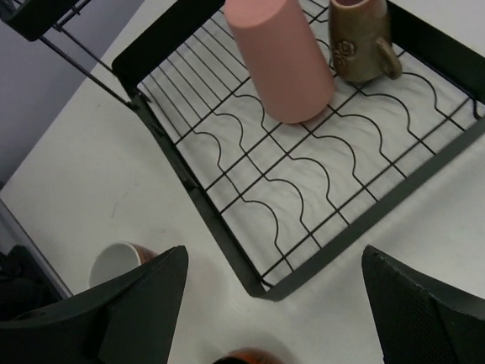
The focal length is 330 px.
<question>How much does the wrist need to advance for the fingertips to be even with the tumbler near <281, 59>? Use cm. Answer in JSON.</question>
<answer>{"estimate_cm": 20.3}</answer>
